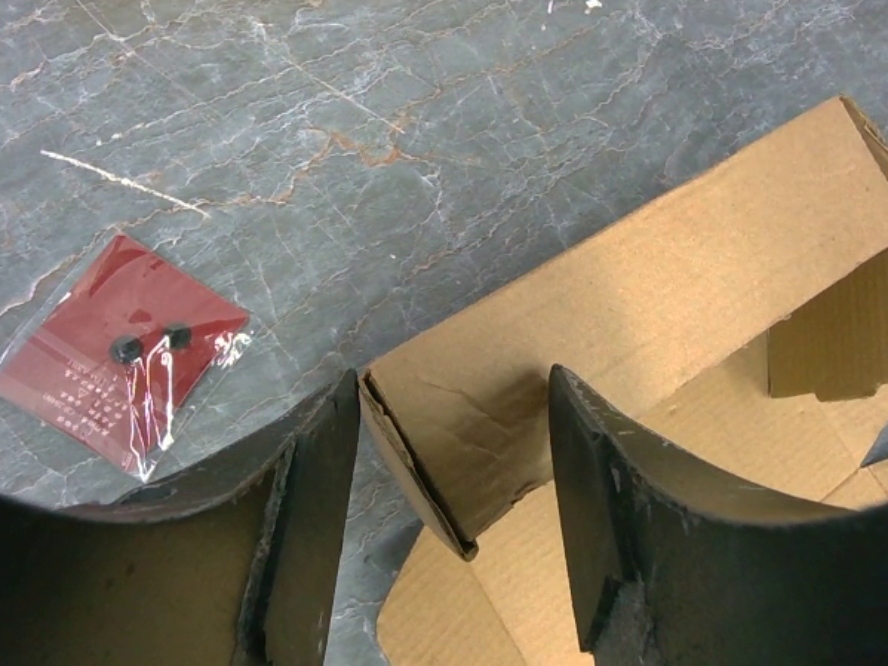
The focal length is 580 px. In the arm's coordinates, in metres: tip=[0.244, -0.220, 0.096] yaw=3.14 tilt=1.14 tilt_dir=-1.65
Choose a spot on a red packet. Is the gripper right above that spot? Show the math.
Red packet: at (114, 361)
Spot straight below the gripper: (452, 387)
Gap right in the image ≈ -0.113 m
Gap up in the image ≈ 0.018 m
Image right, in the arm's axes = (cos(yaw), sin(yaw)) = (cos(3.14), sin(3.14)) = (-1.000, 0.002)
Image up, in the arm's axes = (-sin(yaw), cos(yaw)) = (-0.002, -1.000)
Move = gap right × image right + gap up × image up = -0.113 × (-1.000, 0.002) + 0.018 × (-0.002, -1.000) = (0.113, -0.018) m
Target = tip + move = (0.244, -0.220) + (0.113, -0.018) = (0.357, -0.238) m
Distance to move = √(0.113² + (-0.018)²) = 0.114 m
Lined up (within 0.02 m)? 0.114 ≥ 0.02, so no
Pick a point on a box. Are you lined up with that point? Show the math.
Box: at (740, 316)
Spot straight below the gripper: (452, 387)
Gap right in the image ≈ 0.082 m
Gap up in the image ≈ 0.020 m
Image right, in the arm's axes = (cos(yaw), sin(yaw)) = (cos(3.14), sin(3.14)) = (-1.000, 0.002)
Image up, in the arm's axes = (-sin(yaw), cos(yaw)) = (-0.002, -1.000)
Move = gap right × image right + gap up × image up = 0.082 × (-1.000, 0.002) + 0.020 × (-0.002, -1.000) = (-0.082, -0.020) m
Target = tip + move = (0.244, -0.220) + (-0.082, -0.020) = (0.162, -0.240) m
Distance to move = √((-0.082)² + (-0.020)²) = 0.084 m
Lined up (within 0.02 m)? 0.084 ≥ 0.02, so no
